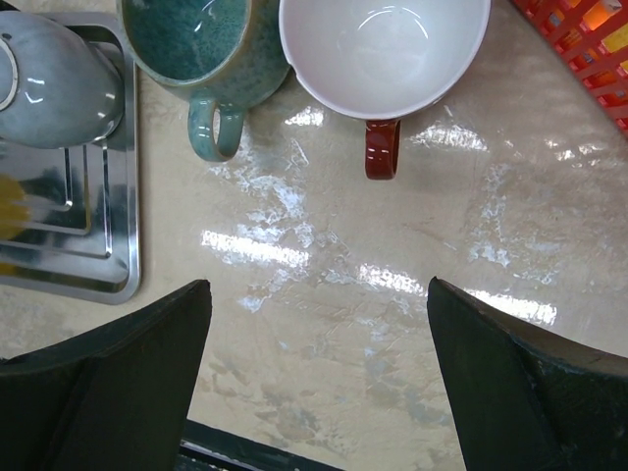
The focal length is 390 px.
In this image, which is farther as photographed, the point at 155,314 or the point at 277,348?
the point at 277,348

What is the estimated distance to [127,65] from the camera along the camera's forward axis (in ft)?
1.053

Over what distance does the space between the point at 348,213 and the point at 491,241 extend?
0.110 meters

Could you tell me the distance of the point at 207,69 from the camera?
305 mm

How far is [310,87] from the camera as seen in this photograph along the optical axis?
8.40 inches

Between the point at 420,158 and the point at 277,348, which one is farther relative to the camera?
the point at 277,348

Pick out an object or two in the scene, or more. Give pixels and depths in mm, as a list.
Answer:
- teal glazed mug (201, 39): 301 mm

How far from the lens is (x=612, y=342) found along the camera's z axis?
280mm

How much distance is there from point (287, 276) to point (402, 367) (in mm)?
124

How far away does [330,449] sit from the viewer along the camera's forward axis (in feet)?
1.165

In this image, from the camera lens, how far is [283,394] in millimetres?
357

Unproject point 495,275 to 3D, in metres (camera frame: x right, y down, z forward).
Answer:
(0.131, 0.026, 0.291)

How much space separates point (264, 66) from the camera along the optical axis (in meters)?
0.245

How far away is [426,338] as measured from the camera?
313 millimetres

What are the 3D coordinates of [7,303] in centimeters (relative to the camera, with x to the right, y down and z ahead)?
(-34.7, 6.9, 42.1)

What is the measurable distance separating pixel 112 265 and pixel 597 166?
0.416m

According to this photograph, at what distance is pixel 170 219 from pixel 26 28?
0.547 feet

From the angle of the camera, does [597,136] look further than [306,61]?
Yes
